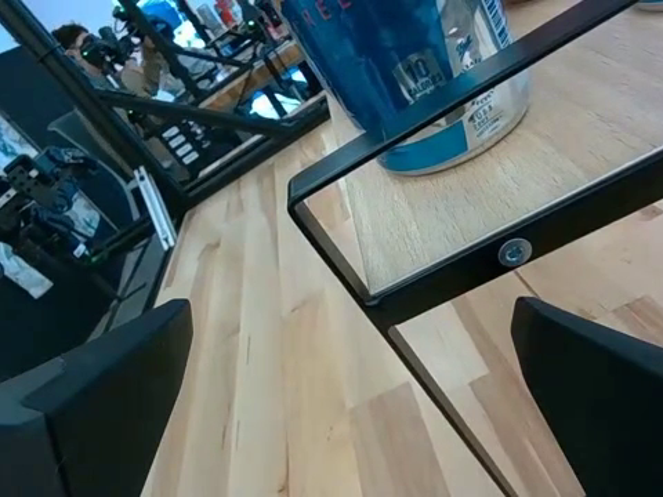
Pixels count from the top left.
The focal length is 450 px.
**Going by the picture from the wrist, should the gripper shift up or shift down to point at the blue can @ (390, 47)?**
Shift up.

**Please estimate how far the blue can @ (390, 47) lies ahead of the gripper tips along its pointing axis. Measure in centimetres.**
13.7 cm more.

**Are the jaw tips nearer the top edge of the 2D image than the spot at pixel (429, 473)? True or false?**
True.

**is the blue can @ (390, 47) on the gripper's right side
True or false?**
true

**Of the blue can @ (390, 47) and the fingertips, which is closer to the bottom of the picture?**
The fingertips are nearer the bottom of the picture than the blue can @ (390, 47).

